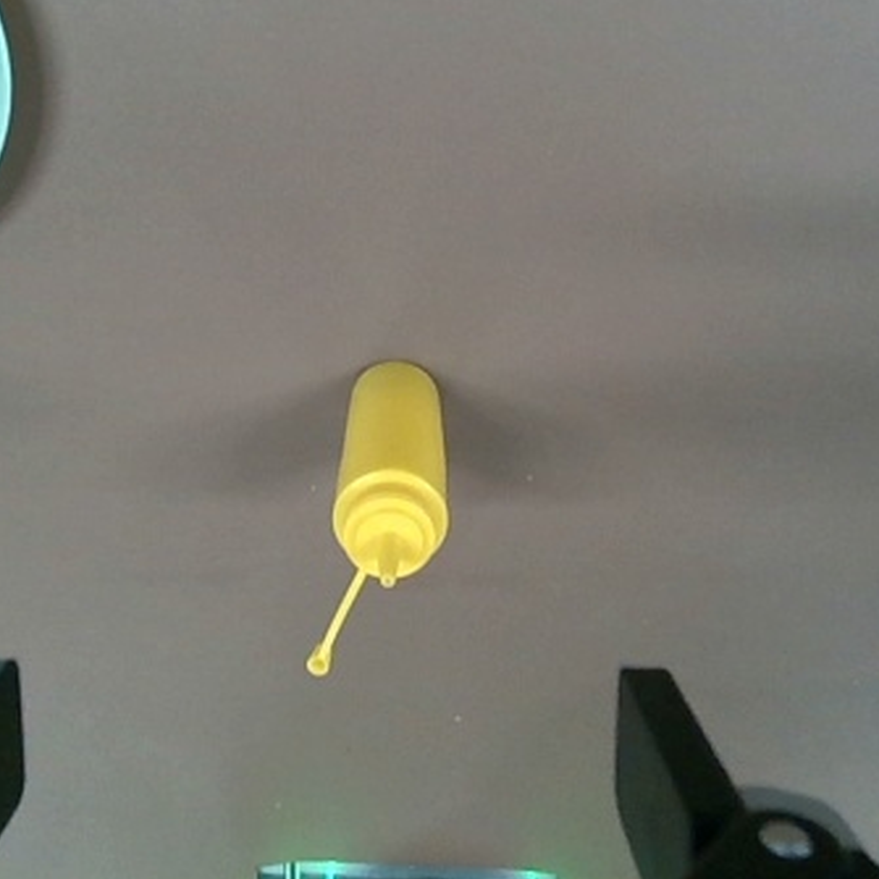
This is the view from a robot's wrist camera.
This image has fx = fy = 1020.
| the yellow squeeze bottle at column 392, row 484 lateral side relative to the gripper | right |
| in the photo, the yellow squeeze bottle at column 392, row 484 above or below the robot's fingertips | above |
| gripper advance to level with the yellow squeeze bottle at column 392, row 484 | 24.7cm |
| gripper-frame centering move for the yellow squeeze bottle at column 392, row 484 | 1.2cm to the right, 3.6cm down |
